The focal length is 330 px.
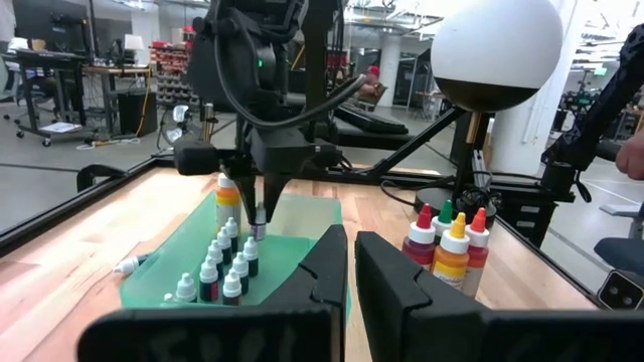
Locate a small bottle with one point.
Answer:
(258, 230)

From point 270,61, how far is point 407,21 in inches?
180.20

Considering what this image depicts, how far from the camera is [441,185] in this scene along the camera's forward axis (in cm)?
97.7

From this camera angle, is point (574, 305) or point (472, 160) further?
point (472, 160)

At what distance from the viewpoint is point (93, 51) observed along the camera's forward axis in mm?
3362

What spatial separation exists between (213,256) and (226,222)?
0.091 meters

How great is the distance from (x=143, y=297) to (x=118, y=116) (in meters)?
4.044

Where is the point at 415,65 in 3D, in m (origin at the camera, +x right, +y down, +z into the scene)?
(1.214, -1.596, 4.373)

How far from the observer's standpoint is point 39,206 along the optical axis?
1.965m

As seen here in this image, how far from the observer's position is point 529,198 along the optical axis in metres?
1.137

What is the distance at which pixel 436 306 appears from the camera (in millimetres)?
58

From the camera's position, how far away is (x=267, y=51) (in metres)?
0.315

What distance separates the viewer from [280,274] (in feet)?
1.596

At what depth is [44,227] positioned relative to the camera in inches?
20.40

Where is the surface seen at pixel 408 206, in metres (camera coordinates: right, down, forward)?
(0.212, 0.057, 0.833)

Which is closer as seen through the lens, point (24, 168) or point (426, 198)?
point (426, 198)

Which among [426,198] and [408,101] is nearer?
[426,198]

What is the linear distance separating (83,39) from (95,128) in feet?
2.922
